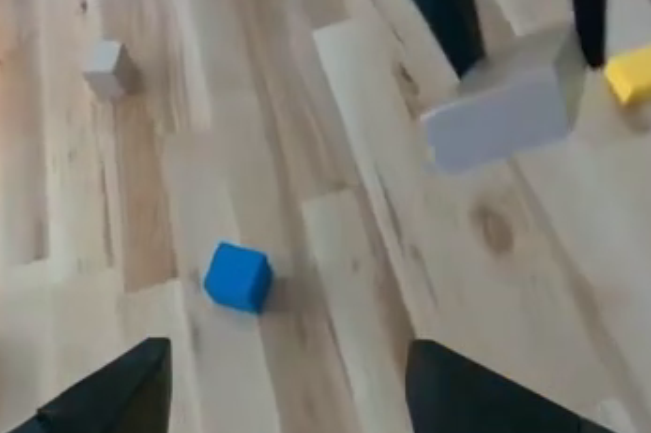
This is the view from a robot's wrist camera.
Question: Can you tell how far the wood cube located at <105, 64> is from the camera?
(A) 31.3 cm
(B) 45.7 cm
Answer: B

Question: Estimate the wood cube located at <105, 64>'s real width, not how big it looks in the image.
(A) 37.8 cm
(B) 3.9 cm
(C) 17.8 cm
(D) 8.4 cm
Answer: B

Question: gripper aperture needed for the blue cube located at <237, 274>?
(A) 8.2 cm
(B) 17.6 cm
(C) 1.8 cm
(D) 3.9 cm
Answer: D

